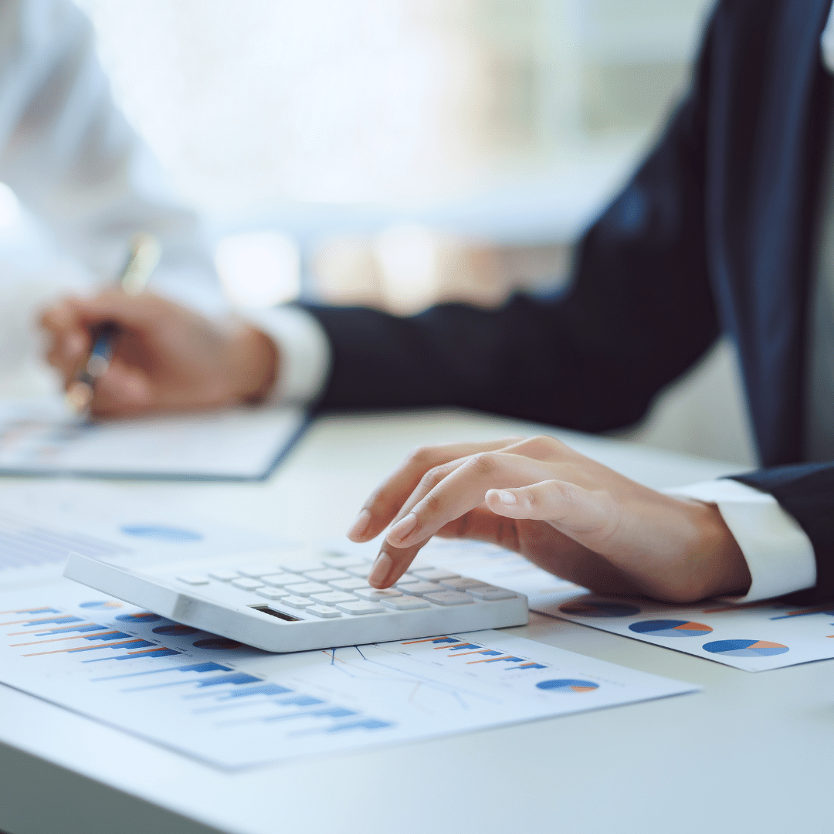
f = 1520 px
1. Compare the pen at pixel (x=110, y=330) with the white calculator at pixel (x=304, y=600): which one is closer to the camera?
The white calculator
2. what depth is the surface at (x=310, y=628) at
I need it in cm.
51.7 centimeters
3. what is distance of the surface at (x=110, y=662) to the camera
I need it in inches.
19.8 inches
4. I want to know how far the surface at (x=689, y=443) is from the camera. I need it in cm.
150.9 centimeters
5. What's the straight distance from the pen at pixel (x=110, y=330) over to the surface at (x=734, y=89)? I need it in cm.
46.0 centimeters
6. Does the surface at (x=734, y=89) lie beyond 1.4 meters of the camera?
No
